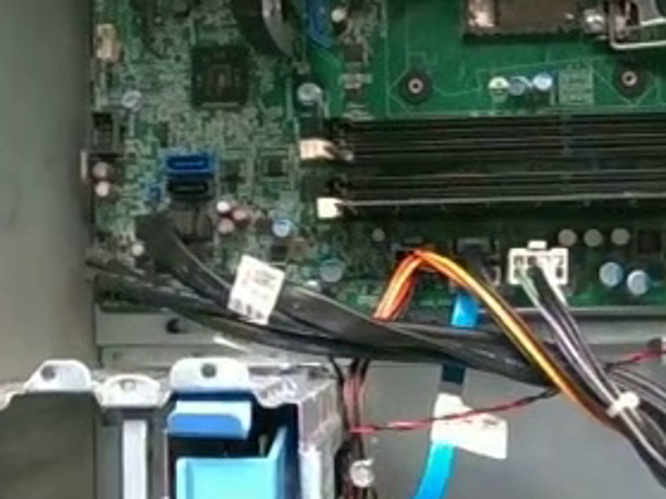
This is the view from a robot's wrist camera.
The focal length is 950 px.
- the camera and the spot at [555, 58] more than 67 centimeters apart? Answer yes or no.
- no
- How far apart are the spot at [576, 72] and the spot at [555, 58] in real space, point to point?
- about 0.9 centimeters
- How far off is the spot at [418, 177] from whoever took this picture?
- about 33.7 centimeters
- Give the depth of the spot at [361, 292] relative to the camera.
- about 34.2 centimeters
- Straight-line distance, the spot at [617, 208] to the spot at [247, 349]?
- about 13.7 centimeters
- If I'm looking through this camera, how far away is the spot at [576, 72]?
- about 34.1 centimeters
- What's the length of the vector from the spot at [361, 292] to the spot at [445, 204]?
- about 4.9 centimeters
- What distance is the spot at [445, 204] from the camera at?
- about 31.5 centimeters
